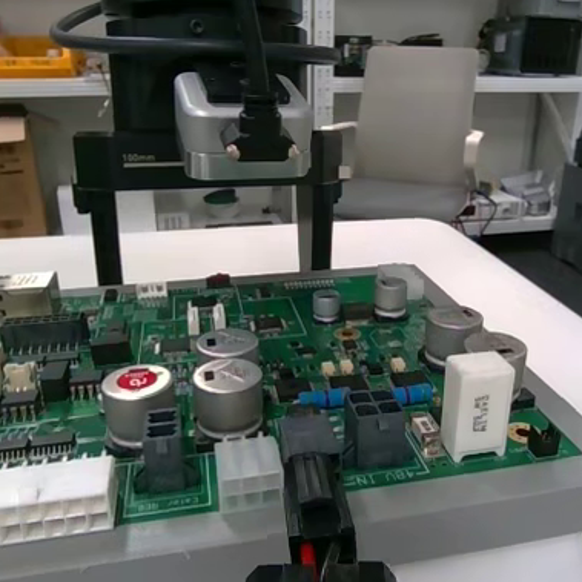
Depth check: which is nearer the camera, the small black plug or the white relay block?

small black plug

Tell me the distance from the viewpoint to the black socket. In centimetres, please. Just the number.

13.9

Before I do anything, I need to know how wide the white relay block is. In centimetres, please. Just the number.

1.6

How far do you reckon the white relay block @ column 478, row 403 is from the black socket @ column 307, row 430? In centimetres, please. Just the number.

4.0

Length of the white relay block? In centimetres, please. Just the number.

2.5

